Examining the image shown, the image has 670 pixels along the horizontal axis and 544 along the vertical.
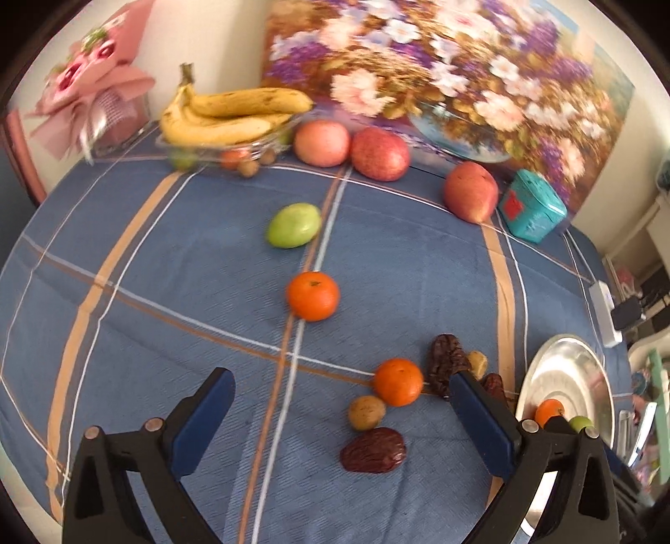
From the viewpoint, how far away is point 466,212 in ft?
0.944

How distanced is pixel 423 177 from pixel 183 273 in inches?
13.49

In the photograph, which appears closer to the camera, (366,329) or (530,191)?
(366,329)

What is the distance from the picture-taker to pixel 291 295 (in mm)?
195

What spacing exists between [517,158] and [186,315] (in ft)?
1.583

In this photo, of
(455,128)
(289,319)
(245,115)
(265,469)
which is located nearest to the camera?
(265,469)

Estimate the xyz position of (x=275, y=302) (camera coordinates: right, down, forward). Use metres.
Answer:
(-0.054, 0.007, 0.214)

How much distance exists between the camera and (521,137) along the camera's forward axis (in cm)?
26.1

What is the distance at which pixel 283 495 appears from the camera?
14.0cm

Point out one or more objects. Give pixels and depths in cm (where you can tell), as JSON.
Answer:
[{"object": "flower painting", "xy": [440, 71]}, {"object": "teal tin", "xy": [532, 207], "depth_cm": 26.8}, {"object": "green fruit", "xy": [294, 225], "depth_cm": 22.2}]

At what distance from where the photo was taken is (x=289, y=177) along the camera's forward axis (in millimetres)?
294

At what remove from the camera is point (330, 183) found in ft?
0.971

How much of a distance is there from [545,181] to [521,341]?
0.847 feet

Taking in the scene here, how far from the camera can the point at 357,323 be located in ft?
0.707

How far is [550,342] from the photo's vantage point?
0.196 metres

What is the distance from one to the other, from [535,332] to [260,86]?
19.73 inches

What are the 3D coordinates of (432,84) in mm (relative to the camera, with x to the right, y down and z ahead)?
(128, -285, 247)

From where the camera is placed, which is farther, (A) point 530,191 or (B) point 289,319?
(A) point 530,191
